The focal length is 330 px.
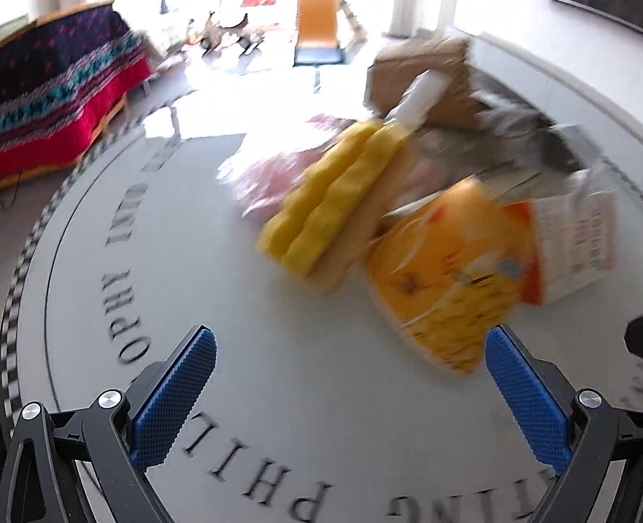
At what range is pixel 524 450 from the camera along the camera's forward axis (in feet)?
0.441

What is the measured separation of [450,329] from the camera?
0.158 m

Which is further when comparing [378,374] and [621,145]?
[621,145]

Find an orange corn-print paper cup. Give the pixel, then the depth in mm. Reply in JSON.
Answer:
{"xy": [452, 294], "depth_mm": 155}

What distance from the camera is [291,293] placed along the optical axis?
208 millimetres

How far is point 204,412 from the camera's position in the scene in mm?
153

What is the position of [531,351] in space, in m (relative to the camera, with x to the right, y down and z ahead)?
(0.134, 0.060, 0.176)

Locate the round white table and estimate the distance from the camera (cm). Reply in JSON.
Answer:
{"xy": [297, 417], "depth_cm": 15.6}

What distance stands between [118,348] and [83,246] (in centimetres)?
11.5

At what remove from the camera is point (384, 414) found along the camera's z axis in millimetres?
157

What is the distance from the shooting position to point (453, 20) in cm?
260.7

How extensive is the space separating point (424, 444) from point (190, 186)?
10.77 inches

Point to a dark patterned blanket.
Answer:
(41, 86)

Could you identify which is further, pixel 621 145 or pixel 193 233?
pixel 621 145

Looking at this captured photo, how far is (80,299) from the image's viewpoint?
0.194 meters

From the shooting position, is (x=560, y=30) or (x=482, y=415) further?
(x=560, y=30)

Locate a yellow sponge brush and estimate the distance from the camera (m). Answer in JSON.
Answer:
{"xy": [334, 203], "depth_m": 0.169}

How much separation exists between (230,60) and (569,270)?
8.485 ft

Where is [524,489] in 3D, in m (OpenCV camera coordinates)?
(0.103, 0.124, 0.119)

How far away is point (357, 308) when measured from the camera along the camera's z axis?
20.1 centimetres

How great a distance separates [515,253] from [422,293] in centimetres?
5.3
